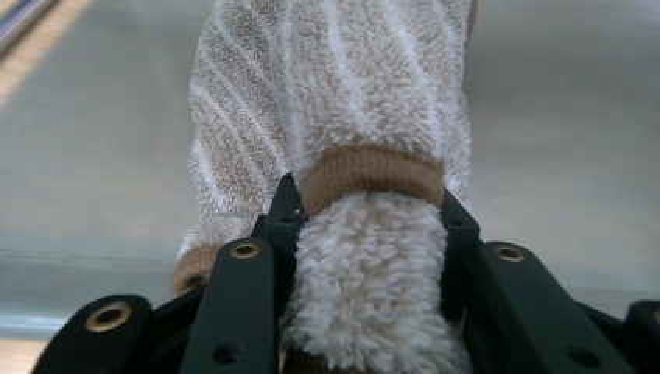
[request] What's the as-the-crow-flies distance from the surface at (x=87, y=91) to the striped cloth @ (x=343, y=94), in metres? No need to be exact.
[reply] 0.14 metres
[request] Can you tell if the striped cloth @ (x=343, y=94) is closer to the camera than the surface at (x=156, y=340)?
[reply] No
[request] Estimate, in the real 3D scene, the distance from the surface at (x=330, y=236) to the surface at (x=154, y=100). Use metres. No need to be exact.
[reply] 0.13 metres
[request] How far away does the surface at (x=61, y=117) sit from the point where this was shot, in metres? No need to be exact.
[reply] 0.15 metres
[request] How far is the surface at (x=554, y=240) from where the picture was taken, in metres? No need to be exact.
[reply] 0.12 metres
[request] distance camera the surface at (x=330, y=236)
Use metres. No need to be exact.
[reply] 0.07 metres
